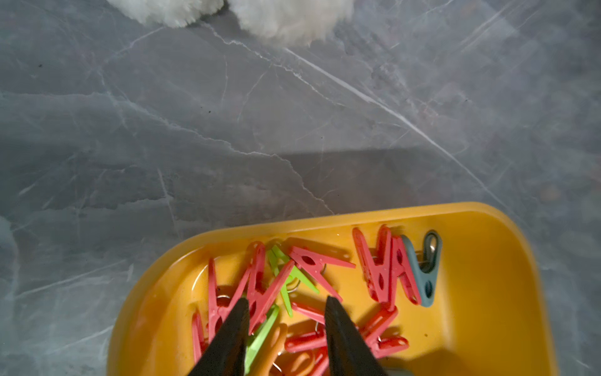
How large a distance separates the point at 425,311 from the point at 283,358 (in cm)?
12.9

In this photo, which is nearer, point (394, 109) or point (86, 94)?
point (86, 94)

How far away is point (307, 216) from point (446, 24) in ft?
0.867

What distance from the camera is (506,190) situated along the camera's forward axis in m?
0.227

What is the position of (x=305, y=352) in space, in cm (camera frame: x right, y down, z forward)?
(1.1, 11.6, 15.9)

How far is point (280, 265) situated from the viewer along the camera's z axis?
16.4 centimetres

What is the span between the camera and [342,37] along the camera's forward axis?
8.21 inches

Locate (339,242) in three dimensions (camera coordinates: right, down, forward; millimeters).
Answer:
(41, 42, 178)

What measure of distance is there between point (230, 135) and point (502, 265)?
0.720 ft

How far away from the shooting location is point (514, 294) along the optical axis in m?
0.141

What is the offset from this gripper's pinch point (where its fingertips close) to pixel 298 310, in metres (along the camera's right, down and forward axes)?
(0.006, 0.036, 0.065)

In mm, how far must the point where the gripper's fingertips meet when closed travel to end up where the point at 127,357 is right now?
78

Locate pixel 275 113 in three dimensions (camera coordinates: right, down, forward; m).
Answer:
(-0.014, -0.062, 0.185)

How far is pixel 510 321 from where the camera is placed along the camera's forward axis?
14.4cm

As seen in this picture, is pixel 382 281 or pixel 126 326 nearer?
pixel 126 326

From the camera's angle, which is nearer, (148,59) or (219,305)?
(219,305)

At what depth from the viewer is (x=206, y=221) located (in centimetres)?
16.3

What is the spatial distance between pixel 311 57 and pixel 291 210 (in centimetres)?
13.7

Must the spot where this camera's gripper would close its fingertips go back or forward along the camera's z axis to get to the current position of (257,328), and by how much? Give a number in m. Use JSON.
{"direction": "forward", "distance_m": 0.056}

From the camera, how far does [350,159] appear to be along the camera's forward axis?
0.636 feet

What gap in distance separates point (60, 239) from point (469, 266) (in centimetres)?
30.2

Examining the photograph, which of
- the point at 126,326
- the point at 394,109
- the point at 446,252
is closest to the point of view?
the point at 126,326

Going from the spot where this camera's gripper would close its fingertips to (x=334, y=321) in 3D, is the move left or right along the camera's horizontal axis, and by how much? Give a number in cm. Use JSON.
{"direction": "right", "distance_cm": 1.7}

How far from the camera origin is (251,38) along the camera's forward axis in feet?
0.619

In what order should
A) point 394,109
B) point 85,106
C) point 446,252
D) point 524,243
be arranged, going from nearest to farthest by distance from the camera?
point 524,243 → point 85,106 → point 446,252 → point 394,109

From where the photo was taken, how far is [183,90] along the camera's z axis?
172 mm

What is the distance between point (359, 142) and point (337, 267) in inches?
4.25
